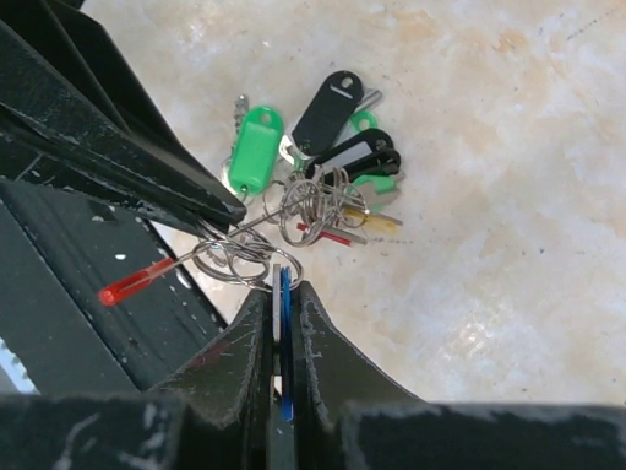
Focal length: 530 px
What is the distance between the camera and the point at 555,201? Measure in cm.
26.6 cm

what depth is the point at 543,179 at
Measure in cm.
26.6 cm

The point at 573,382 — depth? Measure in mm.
271 mm

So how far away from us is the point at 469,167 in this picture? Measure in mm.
271 mm

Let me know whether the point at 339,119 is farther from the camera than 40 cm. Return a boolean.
false

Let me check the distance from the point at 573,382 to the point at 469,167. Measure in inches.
4.7 in

